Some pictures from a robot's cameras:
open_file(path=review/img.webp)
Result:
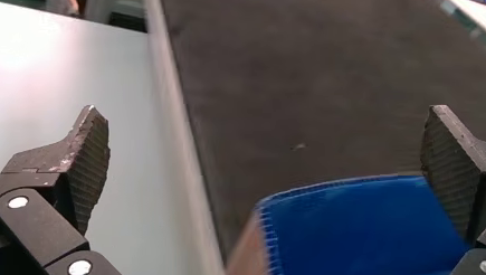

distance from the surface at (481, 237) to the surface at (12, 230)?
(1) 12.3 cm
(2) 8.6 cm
(2) 8.6 cm
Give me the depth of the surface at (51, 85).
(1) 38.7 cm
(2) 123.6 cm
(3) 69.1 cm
(3) 69.1 cm
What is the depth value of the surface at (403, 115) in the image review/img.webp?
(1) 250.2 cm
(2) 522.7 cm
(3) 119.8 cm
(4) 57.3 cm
(4) 57.3 cm
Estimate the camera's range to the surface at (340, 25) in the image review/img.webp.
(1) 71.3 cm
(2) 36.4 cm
(1) 71.3 cm
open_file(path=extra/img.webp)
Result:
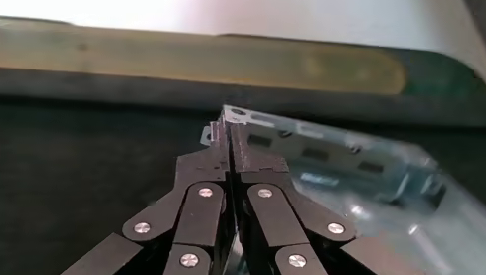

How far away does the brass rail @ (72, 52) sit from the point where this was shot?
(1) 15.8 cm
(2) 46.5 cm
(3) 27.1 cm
(3) 27.1 cm
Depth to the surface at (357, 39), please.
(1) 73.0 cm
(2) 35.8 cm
(2) 35.8 cm
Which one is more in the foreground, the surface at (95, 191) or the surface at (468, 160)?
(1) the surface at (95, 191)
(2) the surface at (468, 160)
(1) the surface at (95, 191)
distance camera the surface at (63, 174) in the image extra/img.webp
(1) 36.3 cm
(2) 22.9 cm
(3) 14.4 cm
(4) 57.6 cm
(2) 22.9 cm
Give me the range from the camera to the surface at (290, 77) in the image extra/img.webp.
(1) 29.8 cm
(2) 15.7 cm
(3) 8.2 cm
(1) 29.8 cm
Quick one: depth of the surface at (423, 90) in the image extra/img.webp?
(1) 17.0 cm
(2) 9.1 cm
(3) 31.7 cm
(3) 31.7 cm
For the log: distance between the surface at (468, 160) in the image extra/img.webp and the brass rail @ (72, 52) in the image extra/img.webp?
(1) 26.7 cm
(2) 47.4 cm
(1) 26.7 cm
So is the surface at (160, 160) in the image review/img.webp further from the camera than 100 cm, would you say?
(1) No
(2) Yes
(1) No
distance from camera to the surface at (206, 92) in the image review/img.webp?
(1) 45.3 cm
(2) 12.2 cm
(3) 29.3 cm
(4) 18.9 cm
(1) 45.3 cm
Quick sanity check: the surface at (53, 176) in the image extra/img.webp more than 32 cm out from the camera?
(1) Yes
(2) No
(2) No
